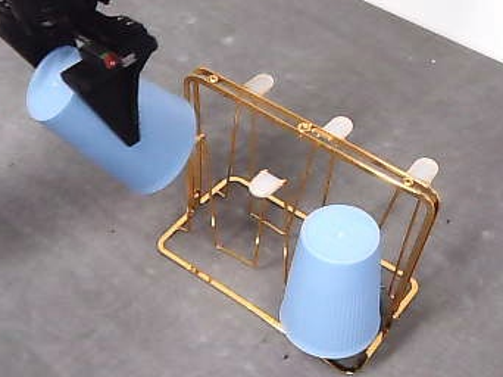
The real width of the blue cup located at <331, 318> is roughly 6.8 centimeters.
